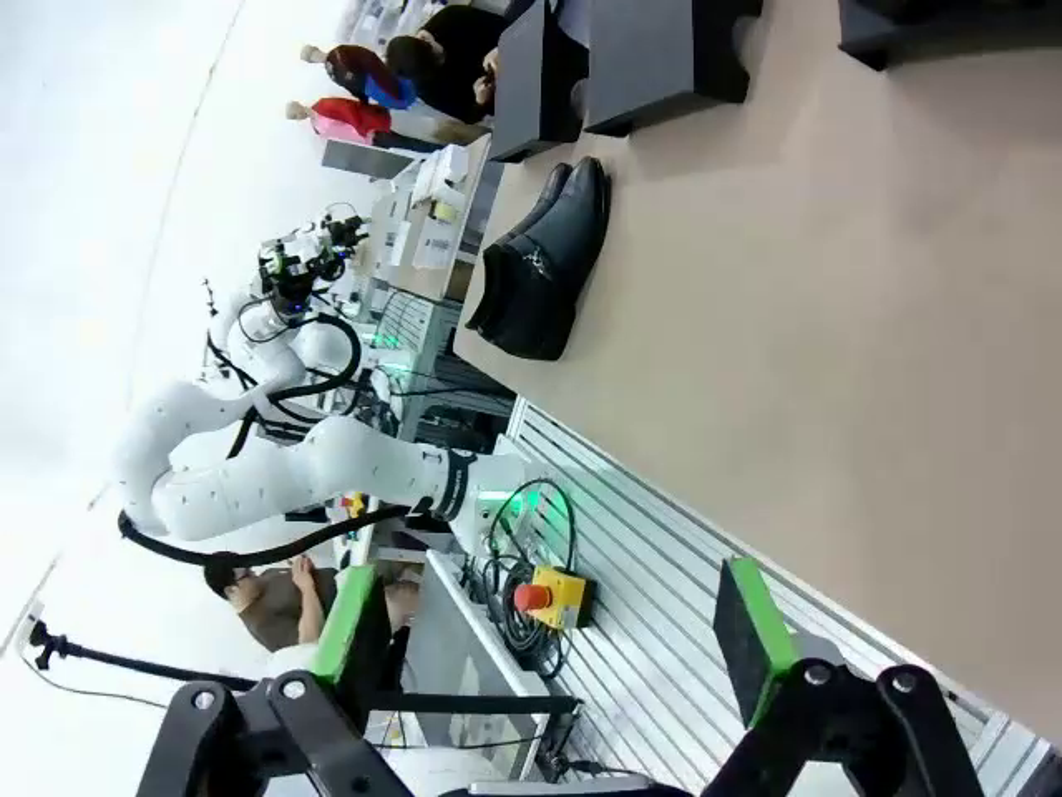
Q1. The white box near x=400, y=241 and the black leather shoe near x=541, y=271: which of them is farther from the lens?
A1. The white box.

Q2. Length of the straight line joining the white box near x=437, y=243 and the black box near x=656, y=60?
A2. 171.1 cm.

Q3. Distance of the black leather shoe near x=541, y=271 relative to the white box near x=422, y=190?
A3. 189.6 cm.

